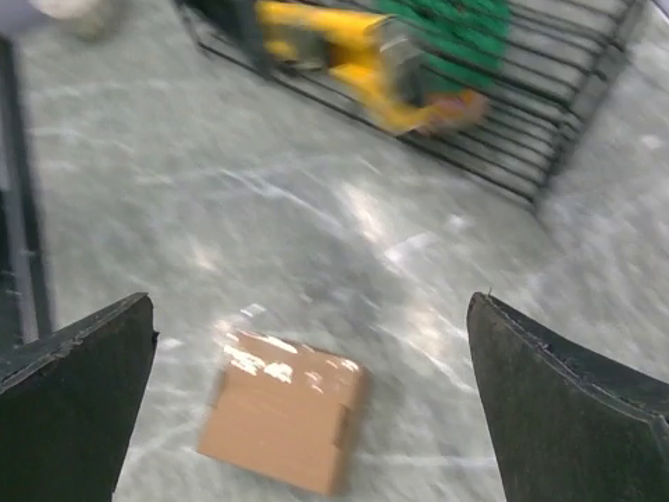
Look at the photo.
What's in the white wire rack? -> The wire rack is black, not white, and it has yellow and green items in it.
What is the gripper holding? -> Nothing, it's open and empty
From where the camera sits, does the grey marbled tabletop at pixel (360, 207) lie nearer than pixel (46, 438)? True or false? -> false
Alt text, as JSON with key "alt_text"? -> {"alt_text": "Two dark gripper fingers over a grey marbled surface with a brown cardboard box and a black wire rack holding yellow and green items."}
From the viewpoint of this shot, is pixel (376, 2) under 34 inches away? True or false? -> true
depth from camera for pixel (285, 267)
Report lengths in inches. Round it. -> 21
